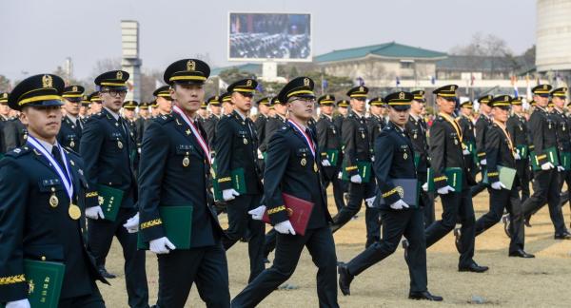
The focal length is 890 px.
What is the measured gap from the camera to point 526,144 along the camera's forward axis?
15227 millimetres

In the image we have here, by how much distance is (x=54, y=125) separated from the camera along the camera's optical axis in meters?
5.11

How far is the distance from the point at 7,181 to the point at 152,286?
511 cm

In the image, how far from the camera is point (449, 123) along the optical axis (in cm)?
1073

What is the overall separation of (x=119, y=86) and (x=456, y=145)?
427 cm

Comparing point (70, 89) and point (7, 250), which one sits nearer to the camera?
point (7, 250)

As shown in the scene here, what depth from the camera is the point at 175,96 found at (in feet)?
20.9

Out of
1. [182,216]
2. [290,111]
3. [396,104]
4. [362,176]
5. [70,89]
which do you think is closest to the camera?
[182,216]

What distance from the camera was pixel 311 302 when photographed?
875 cm

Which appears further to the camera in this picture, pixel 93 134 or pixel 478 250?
pixel 478 250

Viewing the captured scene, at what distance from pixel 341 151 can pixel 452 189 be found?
671cm

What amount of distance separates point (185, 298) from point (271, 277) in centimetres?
142

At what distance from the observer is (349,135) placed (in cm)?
1544

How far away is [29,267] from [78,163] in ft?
2.46

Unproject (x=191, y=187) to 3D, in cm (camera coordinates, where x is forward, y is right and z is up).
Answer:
(611, -64, -23)

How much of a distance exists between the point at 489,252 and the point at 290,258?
5890mm

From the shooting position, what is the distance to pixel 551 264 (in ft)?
37.5

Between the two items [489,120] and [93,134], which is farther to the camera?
[489,120]

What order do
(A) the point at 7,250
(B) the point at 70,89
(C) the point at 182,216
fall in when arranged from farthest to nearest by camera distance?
(B) the point at 70,89
(C) the point at 182,216
(A) the point at 7,250

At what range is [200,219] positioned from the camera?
6.12 m

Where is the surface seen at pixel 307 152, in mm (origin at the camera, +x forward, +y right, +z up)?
(7605, 191, 12)

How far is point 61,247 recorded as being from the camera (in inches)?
197

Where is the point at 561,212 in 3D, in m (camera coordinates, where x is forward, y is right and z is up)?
(13.92, 4.32, -0.92)
